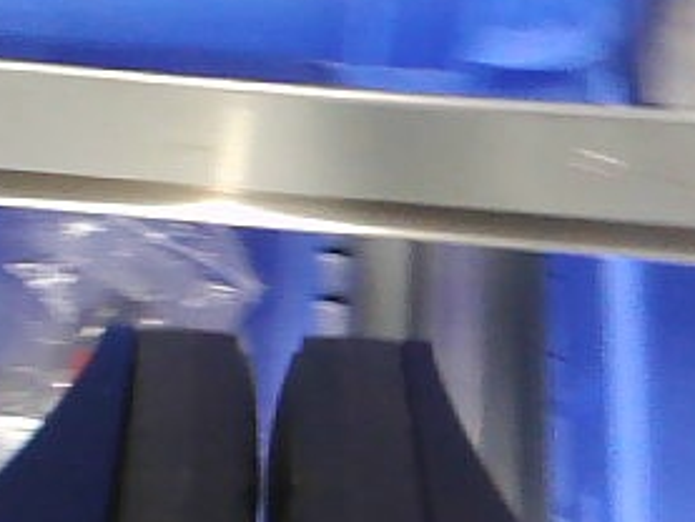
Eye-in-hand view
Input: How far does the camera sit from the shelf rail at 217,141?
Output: 13.3 inches.
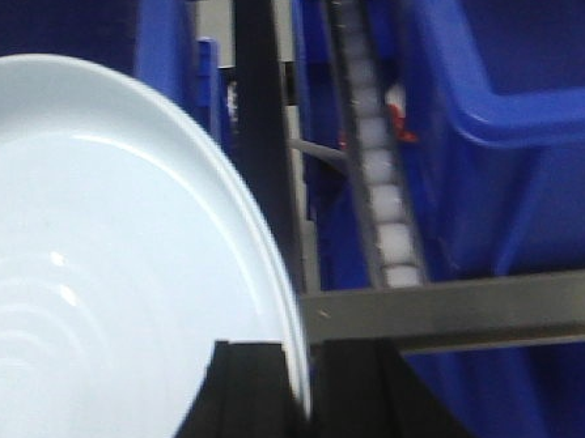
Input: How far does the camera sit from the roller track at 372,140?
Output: 20.5 inches.
